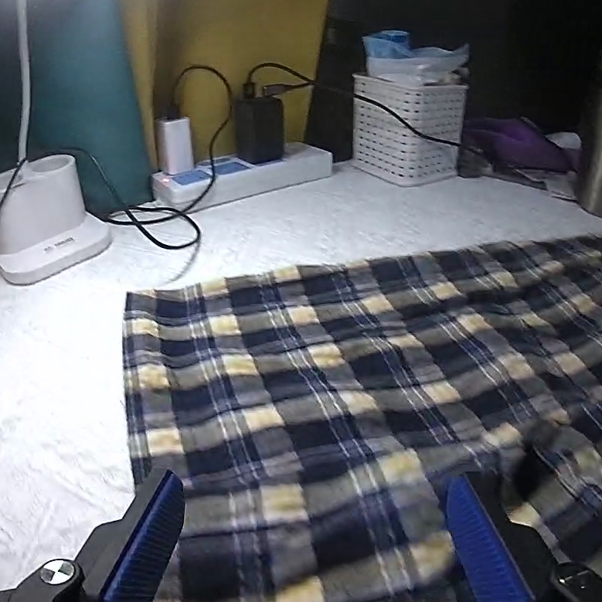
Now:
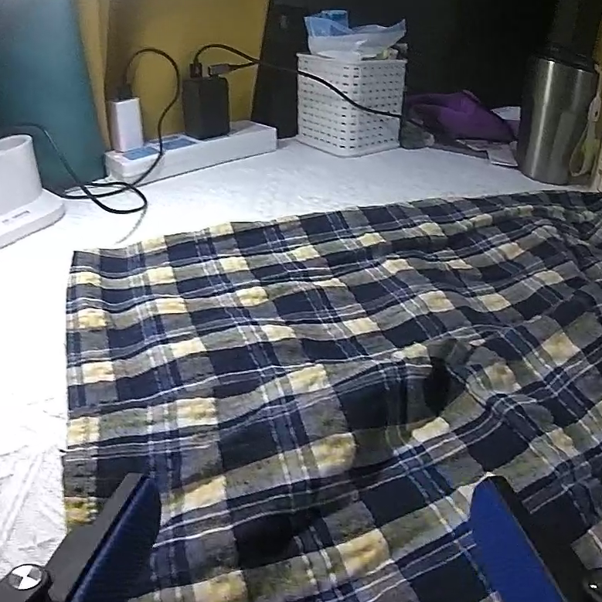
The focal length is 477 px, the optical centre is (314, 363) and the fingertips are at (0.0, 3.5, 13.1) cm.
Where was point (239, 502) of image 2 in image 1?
out of view
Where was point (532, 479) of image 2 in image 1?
out of view
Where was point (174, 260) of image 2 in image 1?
[237, 306]
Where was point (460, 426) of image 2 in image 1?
[550, 516]
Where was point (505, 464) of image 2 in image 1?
[591, 558]
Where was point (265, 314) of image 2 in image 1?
[342, 379]
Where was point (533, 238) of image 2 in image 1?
out of view
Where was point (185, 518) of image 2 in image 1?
out of view
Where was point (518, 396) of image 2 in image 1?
out of view
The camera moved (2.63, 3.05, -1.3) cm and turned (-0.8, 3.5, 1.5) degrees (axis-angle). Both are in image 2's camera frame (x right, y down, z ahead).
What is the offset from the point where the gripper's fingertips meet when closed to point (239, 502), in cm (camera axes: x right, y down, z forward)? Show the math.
Match in image 1: out of view, so can't triangulate
Estimated depth ≈ 16.3 cm
Right of the camera ≈ -2.6 cm
Down from the camera ≈ 4.9 cm
From the fingertips = (right, down, depth) - fingertips = (-2.6, 4.9, 16.3) - (0.0, 3.5, 13.1) = (-2.6, 1.4, 3.2) cm
Between the fingers? no
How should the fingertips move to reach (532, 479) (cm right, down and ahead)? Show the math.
Match in image 1: out of view, so can't triangulate
Estimated depth ≈ 16.2 cm
Right of the camera ≈ 8.2 cm
Down from the camera ≈ 4.4 cm
From the fingertips = (right, down, depth) - fingertips = (8.2, 4.4, 16.2) - (0.0, 3.5, 13.1) = (8.2, 0.9, 3.1) cm
Between the fingers? no
